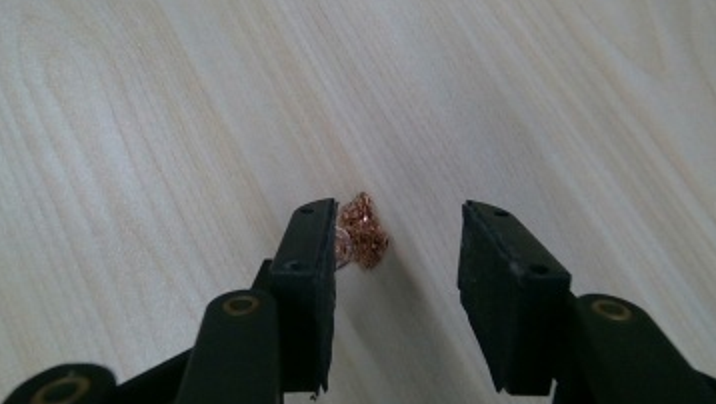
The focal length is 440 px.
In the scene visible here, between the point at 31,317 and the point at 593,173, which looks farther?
the point at 593,173

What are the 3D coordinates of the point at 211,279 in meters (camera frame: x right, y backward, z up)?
(-0.042, -0.122, -0.022)

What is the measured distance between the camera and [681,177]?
140 mm

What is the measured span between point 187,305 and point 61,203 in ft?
0.15

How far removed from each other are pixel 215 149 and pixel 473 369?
99 millimetres

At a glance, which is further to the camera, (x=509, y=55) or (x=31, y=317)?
(x=509, y=55)

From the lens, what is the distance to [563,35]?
14.3 centimetres

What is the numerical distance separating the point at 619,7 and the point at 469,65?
0.06 m

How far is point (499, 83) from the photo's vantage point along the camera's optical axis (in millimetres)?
139

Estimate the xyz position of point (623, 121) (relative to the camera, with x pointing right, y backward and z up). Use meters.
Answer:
(0.086, -0.141, 0.026)

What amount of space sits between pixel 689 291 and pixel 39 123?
20.2 cm

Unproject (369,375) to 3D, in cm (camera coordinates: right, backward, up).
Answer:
(0.3, -12.3, -4.9)

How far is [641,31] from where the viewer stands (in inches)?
5.73

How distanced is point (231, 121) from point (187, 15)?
3.7 cm

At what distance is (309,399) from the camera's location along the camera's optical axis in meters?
0.12

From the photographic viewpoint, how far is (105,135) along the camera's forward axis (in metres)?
0.12

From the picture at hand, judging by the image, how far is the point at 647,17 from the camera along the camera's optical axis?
0.15 m

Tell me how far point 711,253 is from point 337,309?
119 millimetres

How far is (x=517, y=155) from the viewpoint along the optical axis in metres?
0.14

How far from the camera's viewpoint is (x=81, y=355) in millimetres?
117
